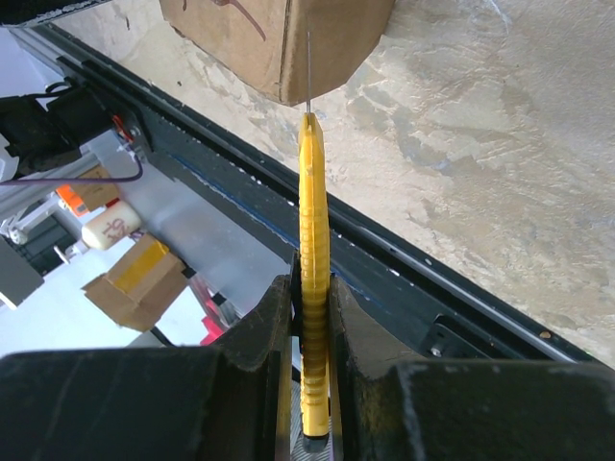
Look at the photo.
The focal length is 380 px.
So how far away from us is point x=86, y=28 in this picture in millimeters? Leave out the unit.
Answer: 415
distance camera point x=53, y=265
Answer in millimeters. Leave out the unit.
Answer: 2496
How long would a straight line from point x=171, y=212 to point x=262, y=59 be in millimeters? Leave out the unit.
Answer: 586
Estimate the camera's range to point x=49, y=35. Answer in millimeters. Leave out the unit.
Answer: 511
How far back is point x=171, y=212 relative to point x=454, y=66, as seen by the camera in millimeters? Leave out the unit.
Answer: 507
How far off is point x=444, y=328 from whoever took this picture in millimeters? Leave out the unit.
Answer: 293
